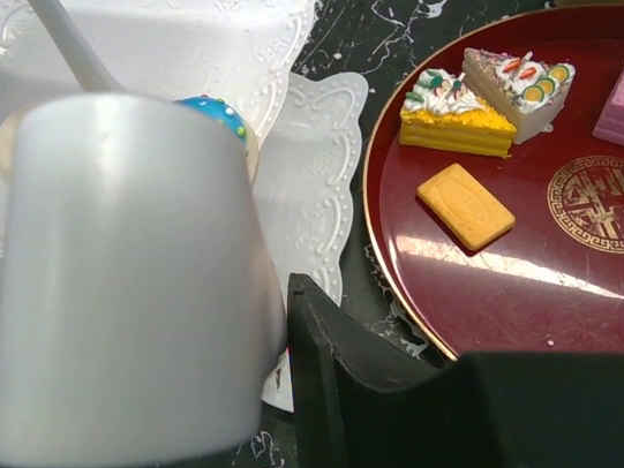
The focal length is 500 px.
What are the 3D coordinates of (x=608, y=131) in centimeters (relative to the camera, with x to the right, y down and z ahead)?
(19.1, -6.7, 34.7)

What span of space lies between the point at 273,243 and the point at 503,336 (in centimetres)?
14.9

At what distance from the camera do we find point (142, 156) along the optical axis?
0.223 feet

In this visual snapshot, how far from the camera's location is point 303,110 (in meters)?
0.381

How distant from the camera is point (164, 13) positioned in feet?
0.878

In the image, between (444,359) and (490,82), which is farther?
(490,82)

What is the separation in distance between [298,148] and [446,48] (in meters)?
0.129

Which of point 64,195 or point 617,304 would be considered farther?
point 617,304

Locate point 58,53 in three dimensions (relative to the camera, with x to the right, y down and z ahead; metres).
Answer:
(-0.143, -0.102, 0.265)

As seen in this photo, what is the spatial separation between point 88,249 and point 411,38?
410 mm

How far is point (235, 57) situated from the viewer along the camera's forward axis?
0.816 ft

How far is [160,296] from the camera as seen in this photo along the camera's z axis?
6.4 centimetres

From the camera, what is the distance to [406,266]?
0.326 metres

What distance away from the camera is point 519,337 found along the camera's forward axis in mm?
301

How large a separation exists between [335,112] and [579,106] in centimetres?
16.8

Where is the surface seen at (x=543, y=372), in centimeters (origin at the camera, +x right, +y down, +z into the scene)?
(1.5, 0.9, 3.6)

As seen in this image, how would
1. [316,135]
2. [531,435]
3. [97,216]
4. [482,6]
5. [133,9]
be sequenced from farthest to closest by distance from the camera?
[482,6] → [316,135] → [133,9] → [97,216] → [531,435]

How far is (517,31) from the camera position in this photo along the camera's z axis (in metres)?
0.387

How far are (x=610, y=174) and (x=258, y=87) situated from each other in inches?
9.58

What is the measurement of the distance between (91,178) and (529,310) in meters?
0.293

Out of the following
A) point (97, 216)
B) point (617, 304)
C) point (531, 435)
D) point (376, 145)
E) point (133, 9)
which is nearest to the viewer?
point (531, 435)

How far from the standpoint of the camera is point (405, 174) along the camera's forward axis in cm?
35.7

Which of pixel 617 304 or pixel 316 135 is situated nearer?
pixel 617 304
